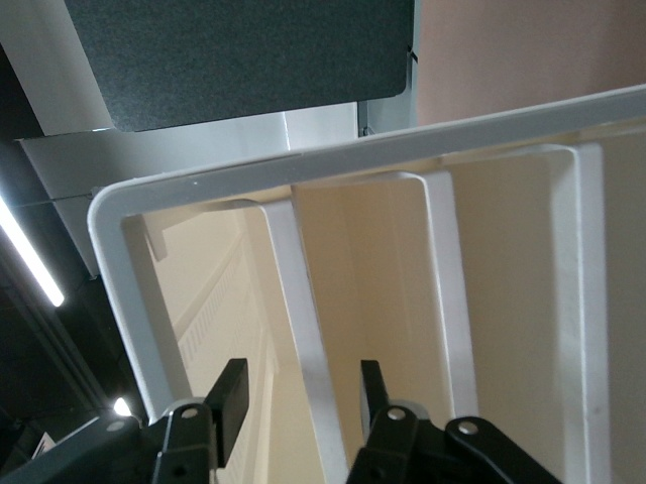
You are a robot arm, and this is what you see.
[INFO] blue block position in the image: no blue block in this image
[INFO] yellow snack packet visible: NO
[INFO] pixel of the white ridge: (x=294, y=292)
